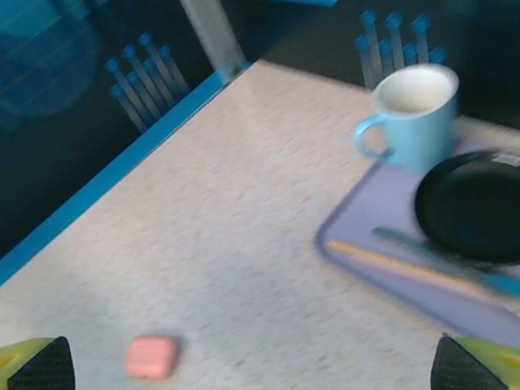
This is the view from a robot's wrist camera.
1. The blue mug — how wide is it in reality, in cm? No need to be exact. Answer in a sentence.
Width-wise, the blue mug comes in at 9 centimetres.
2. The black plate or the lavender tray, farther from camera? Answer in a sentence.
Looking at the black plate and the lavender tray, the one further back is the lavender tray.
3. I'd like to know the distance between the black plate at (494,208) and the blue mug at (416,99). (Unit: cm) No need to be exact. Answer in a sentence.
The segment joining the black plate at (494,208) and the blue mug at (416,99) has a length of 14 centimetres.
